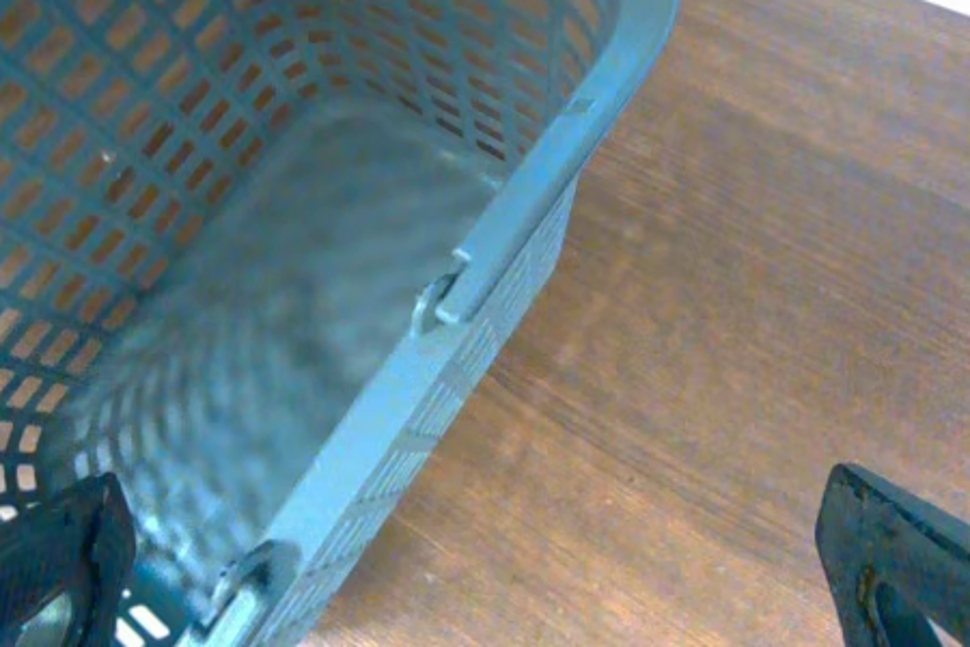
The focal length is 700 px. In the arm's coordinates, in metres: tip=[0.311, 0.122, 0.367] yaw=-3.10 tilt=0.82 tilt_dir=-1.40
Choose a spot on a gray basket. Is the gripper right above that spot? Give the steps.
Gray basket: pixel (203, 117)
Going straight down, the gripper lands at: (561, 518)
Gap right in the picture ≈ -0.223 m
Gap up in the picture ≈ 0.246 m
Picture right, in the arm's axes = (cos(yaw), sin(yaw)) = (cos(-3.10), sin(-3.10)) = (-0.999, -0.042)
Picture up, in the arm's axes = (-sin(yaw), cos(yaw)) = (0.042, -0.999)
Move = gap right × picture right + gap up × picture up = -0.223 × (-0.999, -0.042) + 0.246 × (0.042, -0.999) = (0.233, -0.236) m
Target = tip + move = (0.311, 0.122) + (0.233, -0.236) = (0.544, -0.114) m
Distance to move = √(0.233² + (-0.236)²) = 0.332 m
Lined up (within 0.02 m)? 0.332 ≥ 0.02, so no
